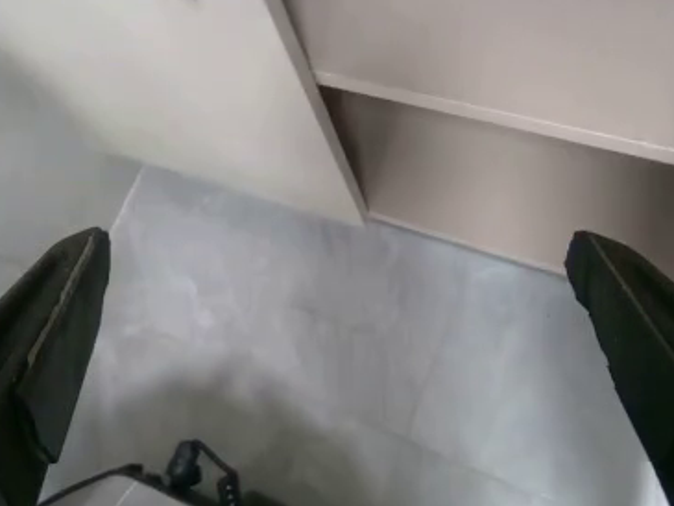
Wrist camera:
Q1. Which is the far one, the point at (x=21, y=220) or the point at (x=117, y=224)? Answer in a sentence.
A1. From the camera's viewpoint, the farther of the point at (x=21, y=220) and the point at (x=117, y=224) is the point at (x=117, y=224).

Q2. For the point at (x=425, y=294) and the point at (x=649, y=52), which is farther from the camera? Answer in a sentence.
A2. Of the point at (x=425, y=294) and the point at (x=649, y=52), the one sitting further away is the point at (x=425, y=294).

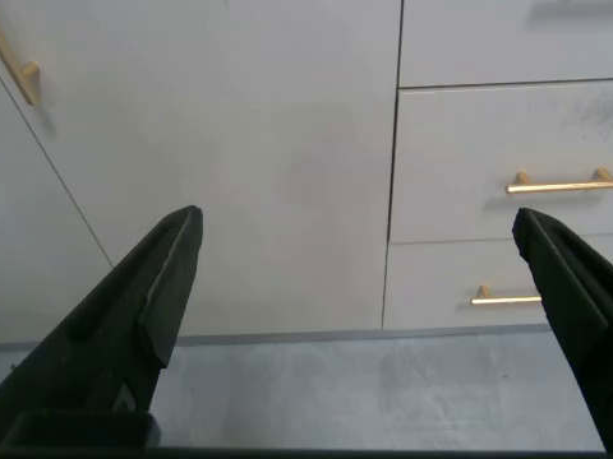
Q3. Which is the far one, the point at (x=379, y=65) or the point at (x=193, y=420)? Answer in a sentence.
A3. From the camera's viewpoint, the farther of the point at (x=379, y=65) and the point at (x=193, y=420) is the point at (x=193, y=420).

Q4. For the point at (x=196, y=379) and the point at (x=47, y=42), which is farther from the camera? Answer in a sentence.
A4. Of the point at (x=196, y=379) and the point at (x=47, y=42), the one sitting further away is the point at (x=196, y=379).

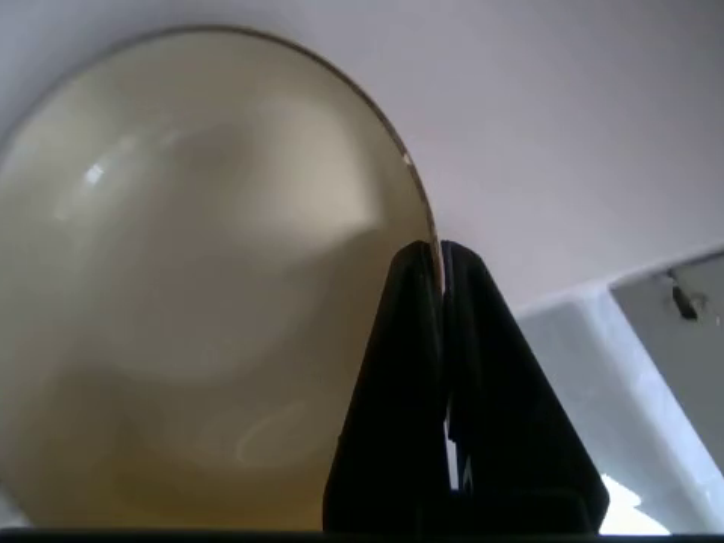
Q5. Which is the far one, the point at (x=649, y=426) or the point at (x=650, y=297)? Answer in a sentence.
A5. From the camera's viewpoint, the farther of the point at (x=649, y=426) and the point at (x=650, y=297) is the point at (x=649, y=426).

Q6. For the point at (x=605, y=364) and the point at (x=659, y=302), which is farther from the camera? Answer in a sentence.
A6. Of the point at (x=605, y=364) and the point at (x=659, y=302), the one sitting further away is the point at (x=605, y=364).

